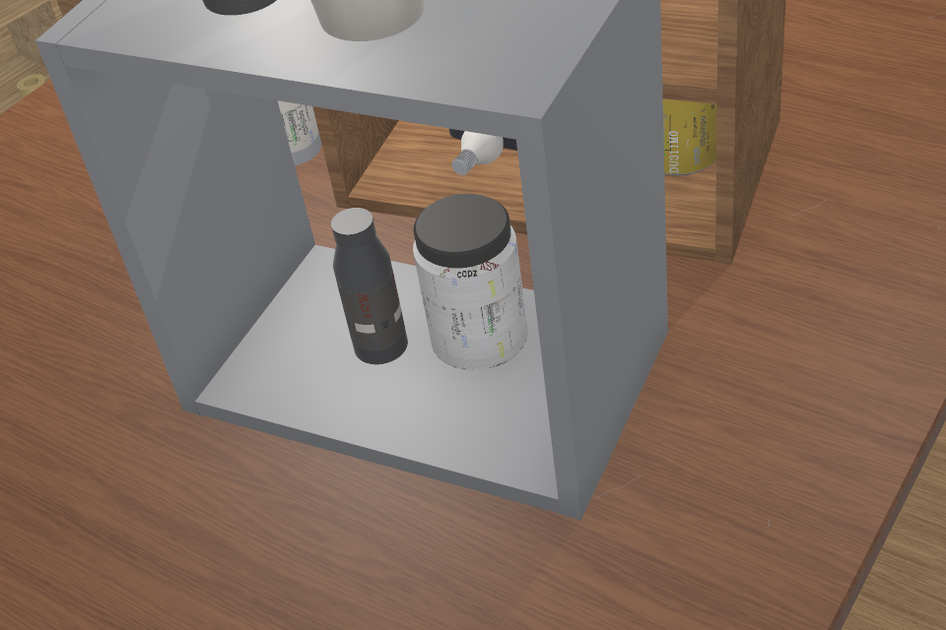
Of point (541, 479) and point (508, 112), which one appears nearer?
point (508, 112)

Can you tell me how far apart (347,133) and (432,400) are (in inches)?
11.50

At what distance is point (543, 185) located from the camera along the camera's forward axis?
0.689 metres

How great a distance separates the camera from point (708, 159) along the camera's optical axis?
1.112 meters

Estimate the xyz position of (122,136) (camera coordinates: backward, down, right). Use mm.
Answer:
(-847, -116, -228)

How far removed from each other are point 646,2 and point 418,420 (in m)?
0.343

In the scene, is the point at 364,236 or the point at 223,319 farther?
the point at 223,319

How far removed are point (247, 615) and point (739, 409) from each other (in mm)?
373

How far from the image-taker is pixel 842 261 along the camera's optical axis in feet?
3.404

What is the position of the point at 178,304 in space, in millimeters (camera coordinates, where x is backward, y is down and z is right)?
(-942, -7, -213)

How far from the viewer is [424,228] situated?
91.7 cm

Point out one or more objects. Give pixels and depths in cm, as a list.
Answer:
- jar (470, 282): 90.7 cm

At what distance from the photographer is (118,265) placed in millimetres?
1143

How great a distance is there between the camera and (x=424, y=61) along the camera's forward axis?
28.02 inches

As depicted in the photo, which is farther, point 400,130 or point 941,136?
point 400,130

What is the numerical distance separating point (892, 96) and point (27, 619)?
852mm

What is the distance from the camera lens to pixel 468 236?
905mm

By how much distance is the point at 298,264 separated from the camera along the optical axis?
3.567ft
